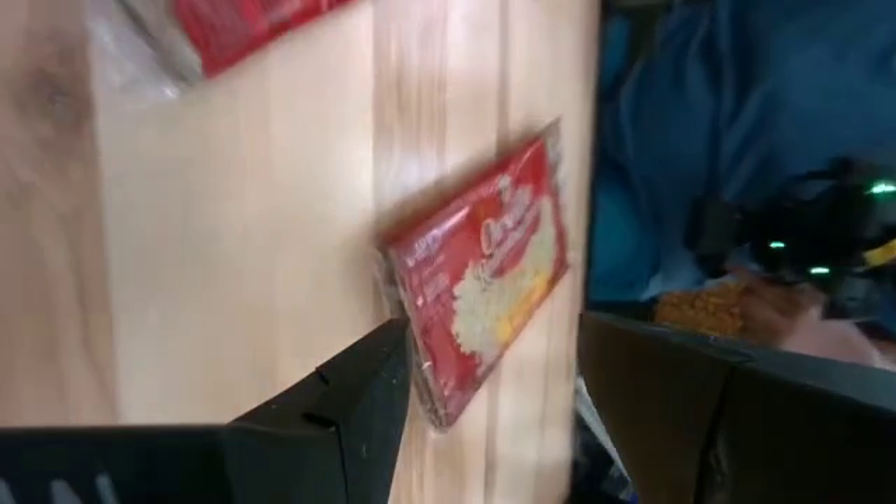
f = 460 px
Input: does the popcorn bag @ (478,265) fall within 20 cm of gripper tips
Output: Yes
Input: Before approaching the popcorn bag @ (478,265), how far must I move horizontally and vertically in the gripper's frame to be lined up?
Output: 0.2 cm to the right and 2.1 cm down
